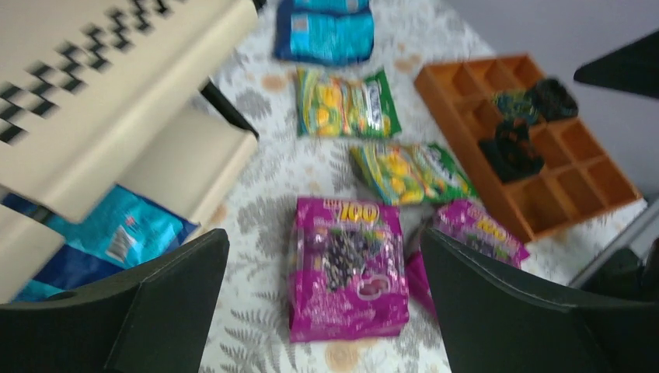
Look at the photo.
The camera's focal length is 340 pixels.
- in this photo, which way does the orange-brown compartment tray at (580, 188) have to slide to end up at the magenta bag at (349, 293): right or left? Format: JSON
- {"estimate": "left"}
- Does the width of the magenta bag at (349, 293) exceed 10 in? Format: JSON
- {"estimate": false}
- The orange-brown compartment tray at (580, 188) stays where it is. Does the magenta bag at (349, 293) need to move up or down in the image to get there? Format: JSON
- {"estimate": "up"}
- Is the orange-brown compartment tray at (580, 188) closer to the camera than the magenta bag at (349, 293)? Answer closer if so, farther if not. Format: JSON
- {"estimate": "farther"}
